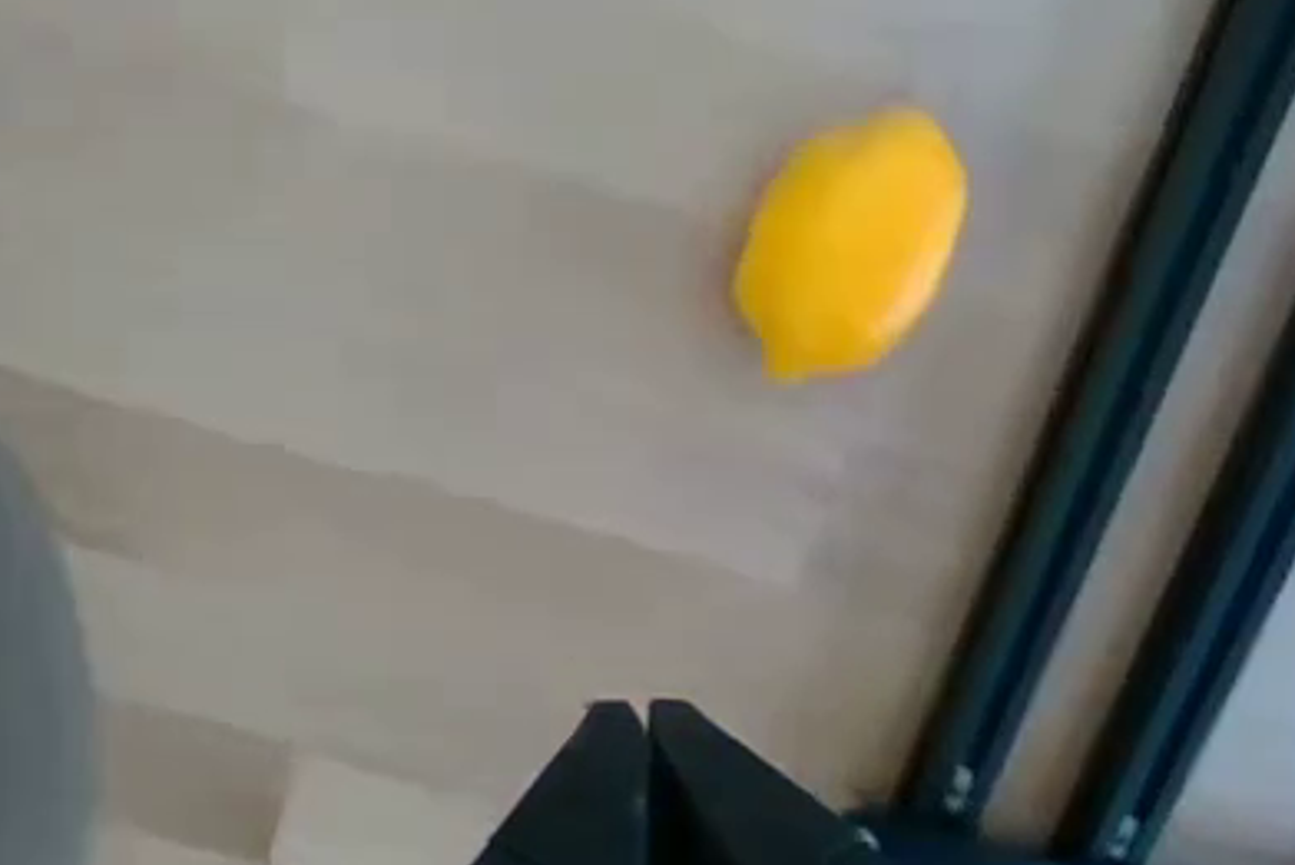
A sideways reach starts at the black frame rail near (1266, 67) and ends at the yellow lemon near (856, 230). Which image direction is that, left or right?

left

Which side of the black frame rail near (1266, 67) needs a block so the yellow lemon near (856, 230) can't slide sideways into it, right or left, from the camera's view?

left

